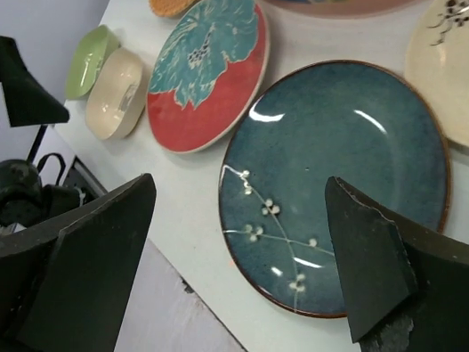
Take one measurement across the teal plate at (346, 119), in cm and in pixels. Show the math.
Physical span ≈ 20.7 cm
Edges: (236, 262), (423, 101)
Span in pixels = √((423 − 236)² + (262 − 101)²) = 247 px
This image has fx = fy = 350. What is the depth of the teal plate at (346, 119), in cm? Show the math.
Depth = focal length × physical span ÷ span in pixels = 350 × 20.7 ÷ 247 = 29.3 cm
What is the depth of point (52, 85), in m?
0.776
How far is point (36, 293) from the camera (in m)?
0.067
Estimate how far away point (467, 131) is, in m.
0.243
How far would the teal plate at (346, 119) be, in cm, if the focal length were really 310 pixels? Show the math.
Depth = focal length × physical span ÷ span in pixels = 310 × 20.7 ÷ 247 = 26.0 cm
